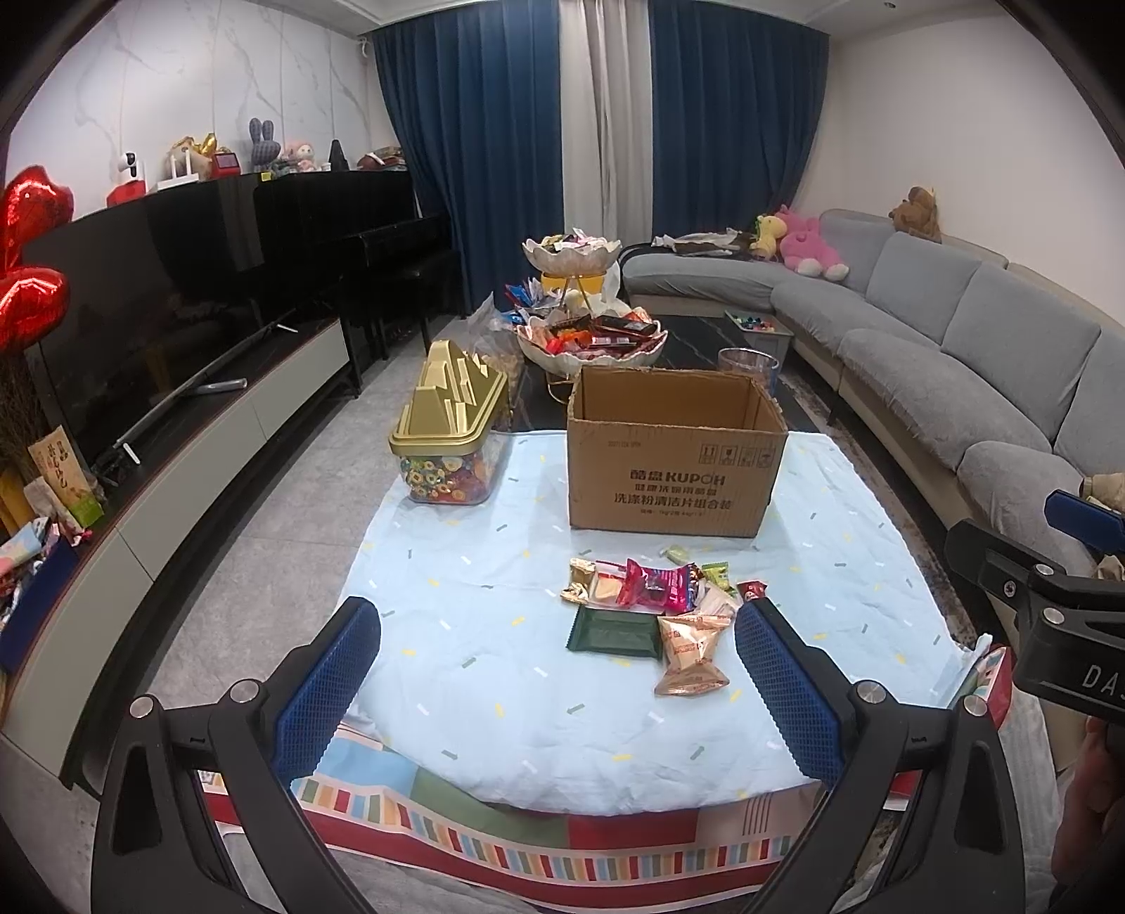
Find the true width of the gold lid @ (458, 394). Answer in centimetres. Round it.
Around 11 cm.

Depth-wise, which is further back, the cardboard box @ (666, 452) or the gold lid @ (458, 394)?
The gold lid.

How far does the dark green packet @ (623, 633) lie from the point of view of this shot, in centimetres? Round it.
Around 39 cm.

